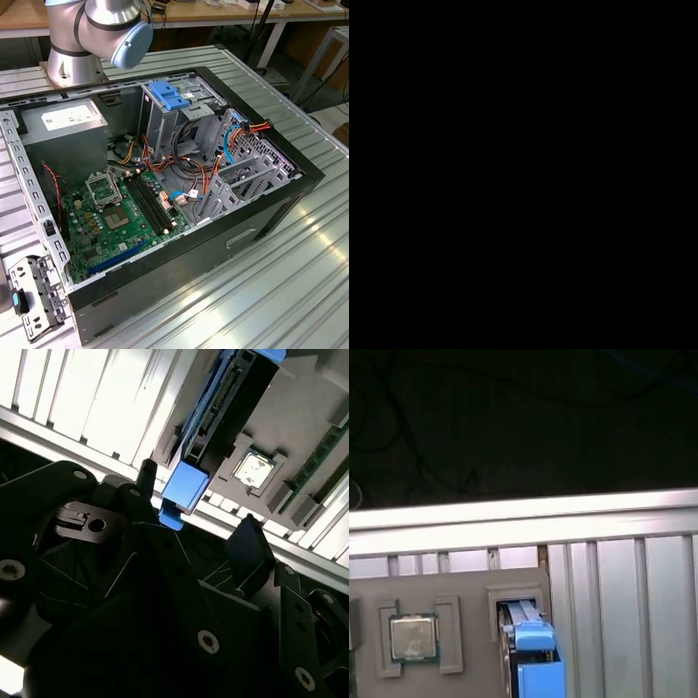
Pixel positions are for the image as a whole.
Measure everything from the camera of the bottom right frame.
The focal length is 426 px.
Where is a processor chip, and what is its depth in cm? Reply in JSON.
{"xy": [413, 638], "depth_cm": 32.0}
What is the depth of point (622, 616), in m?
0.348
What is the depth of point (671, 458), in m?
1.194
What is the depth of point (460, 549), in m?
0.340
